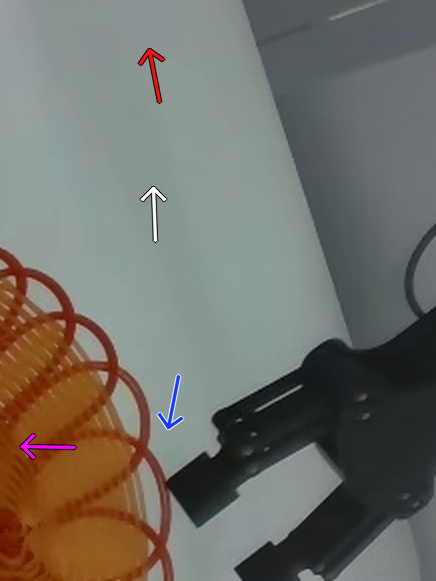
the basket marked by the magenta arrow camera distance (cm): 44.9
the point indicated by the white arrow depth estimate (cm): 64.1
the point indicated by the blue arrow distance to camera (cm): 59.6
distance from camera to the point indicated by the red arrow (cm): 67.6
